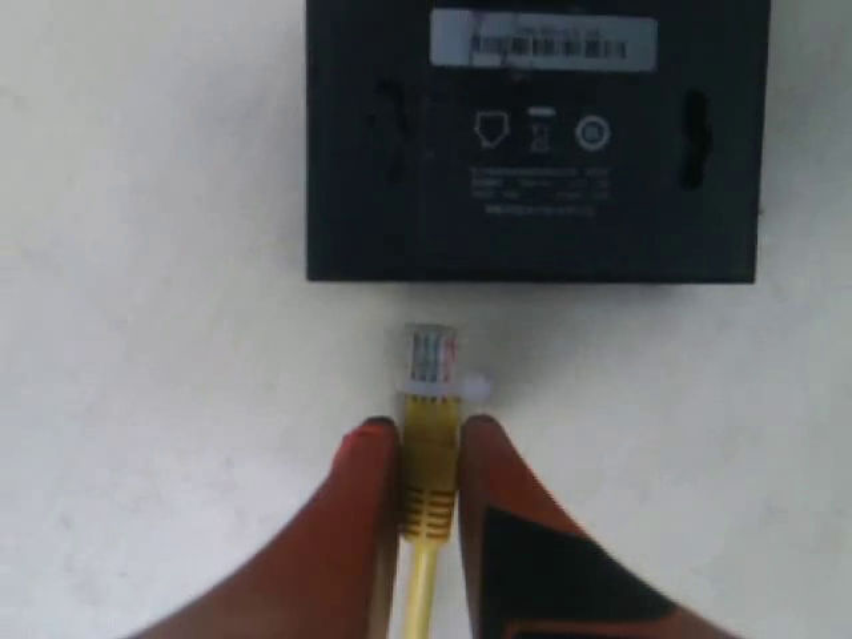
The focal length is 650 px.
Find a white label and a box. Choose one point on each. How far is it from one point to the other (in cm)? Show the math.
White label: pixel (545, 40), depth ~ 11.6 cm
Box: pixel (533, 200), depth ~ 11.8 cm
Difference across the image ~ 2.8 cm
Depth difference = 11.8 - 11.6 = 0.2 cm
Straight-line distance = sqrt(difference across the image**2 + depth difference**2) = sqrt(2.8**2 + 0.2**2) = 2.8 cm
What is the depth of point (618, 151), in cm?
11.9
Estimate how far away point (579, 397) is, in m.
0.146
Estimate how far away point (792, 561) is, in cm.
15.3
